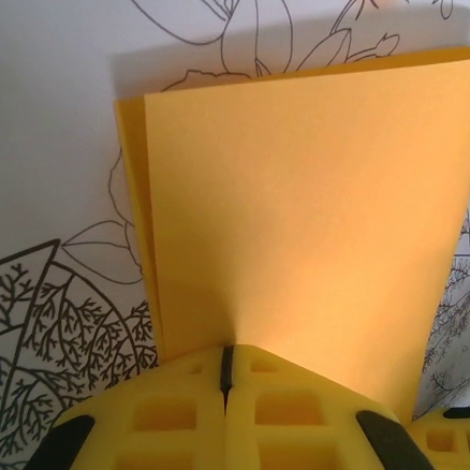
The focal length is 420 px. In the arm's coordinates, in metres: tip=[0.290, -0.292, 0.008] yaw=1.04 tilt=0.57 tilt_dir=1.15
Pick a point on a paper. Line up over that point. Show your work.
Paper: at (293, 238)
Going straight down, the gripper lands at: (222, 365)
Error right in the image: about 0.016 m
Error up in the image: about 0.029 m
Image right, in the arm's axes = (cos(yaw), sin(yaw)) = (cos(1.04), sin(1.04)) = (0.506, 0.862)
Image up, in the arm's axes = (-sin(yaw), cos(yaw)) = (-0.862, 0.506)
Move = error right * image right + error up * image up = 0.016 * (0.506, 0.862) + 0.029 * (-0.862, 0.506) = (-0.017, 0.028) m
New position = tip + move = (0.290, -0.292) + (-0.017, 0.028) = (0.273, -0.264) m
Distance to move = sqrt((-0.017)^2 + 0.028^2) = 0.033 m
Lined up to begin with (within 0.02 m)? 0.033 >= 0.02, so no
